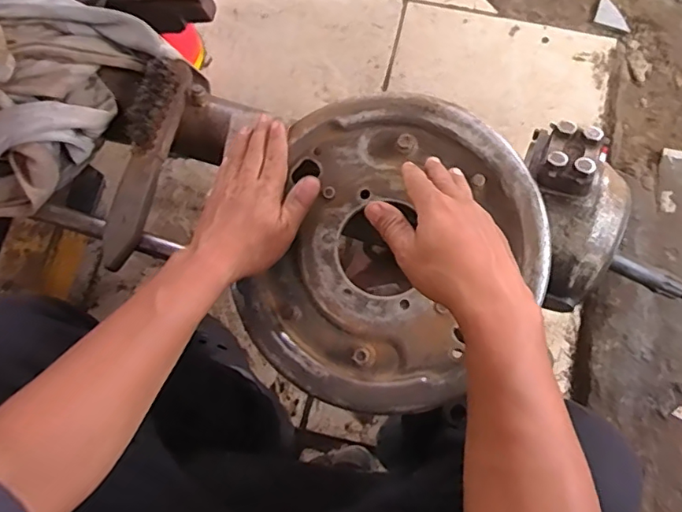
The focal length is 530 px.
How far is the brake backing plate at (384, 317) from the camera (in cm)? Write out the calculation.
Edge pixels: (390, 93), (390, 414)
Physical size ≈ 30.3 cm
Size in the image = 414 - 93 = 321 px
Depth = focal length * physical size / size in the image = 530 * 30.3 / 321 = 50.0 cm
